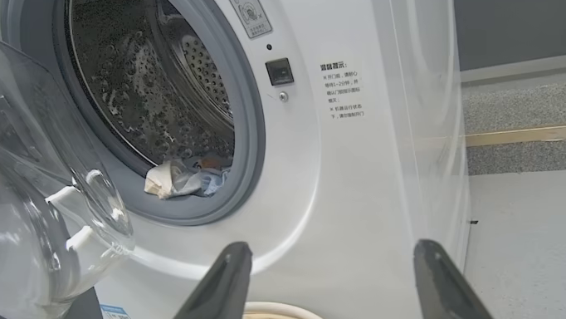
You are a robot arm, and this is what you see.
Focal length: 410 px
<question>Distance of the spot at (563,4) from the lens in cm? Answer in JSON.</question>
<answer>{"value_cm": 100.6}</answer>
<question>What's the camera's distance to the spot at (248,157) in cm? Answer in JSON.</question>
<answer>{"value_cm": 44.5}</answer>
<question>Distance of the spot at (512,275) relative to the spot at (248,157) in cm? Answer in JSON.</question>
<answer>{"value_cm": 54.1}</answer>
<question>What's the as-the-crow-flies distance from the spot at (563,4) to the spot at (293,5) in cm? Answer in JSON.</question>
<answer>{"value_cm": 102.5}</answer>
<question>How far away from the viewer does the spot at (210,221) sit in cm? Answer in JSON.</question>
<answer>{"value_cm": 53.3}</answer>
